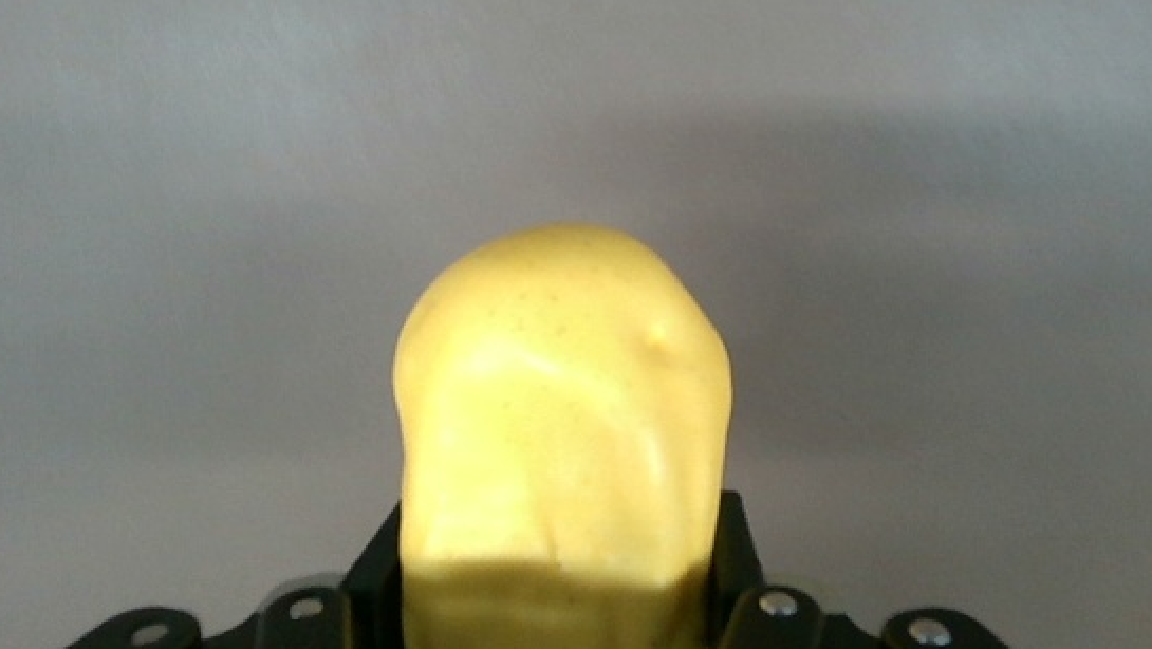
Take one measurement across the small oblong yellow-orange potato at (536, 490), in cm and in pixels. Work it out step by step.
Physical size ≈ 4.7 cm
Edge pixels: (402, 490), (719, 490)
Size in pixels = 719 − 402 = 317 px
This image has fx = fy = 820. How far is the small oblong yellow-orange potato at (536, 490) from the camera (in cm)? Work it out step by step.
Distance = focal length × physical size / size in pixels = 820 × 4.7 / 317 = 12.2 cm
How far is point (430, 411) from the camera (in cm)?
11.7
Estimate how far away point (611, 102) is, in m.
0.286
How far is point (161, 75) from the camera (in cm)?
28.2
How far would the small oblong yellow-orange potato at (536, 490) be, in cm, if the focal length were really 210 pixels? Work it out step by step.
Distance = focal length × physical size / size in pixels = 210 × 4.7 / 317 = 3.1 cm
